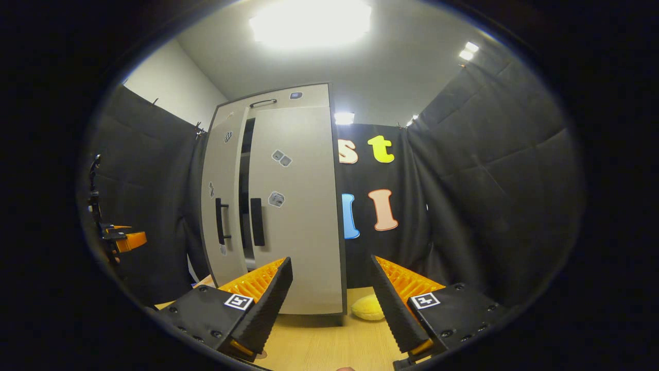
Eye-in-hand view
depth to the surface at (x=309, y=179): 42.5 cm
depth to the surface at (x=296, y=138): 43.8 cm
depth to the surface at (x=404, y=199): 105.5 cm
depth to the surface at (x=235, y=284): 8.2 cm
depth to the surface at (x=330, y=225): 42.1 cm
depth to the surface at (x=348, y=150): 112.5 cm
the surface at (x=278, y=79) z distance from camera: 186.9 cm
estimated 3D distance, the surface at (x=348, y=150) to the surface at (x=309, y=179): 77.8 cm
